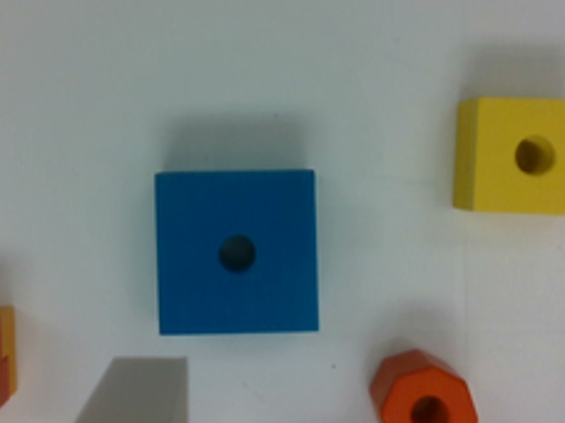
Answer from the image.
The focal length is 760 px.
20 cm of clearance, enough for the blue block?
1: No 2: Yes
2
Could you estimate how far the blue block is from the camera?
1: 19.7 cm 2: 32.8 cm
2
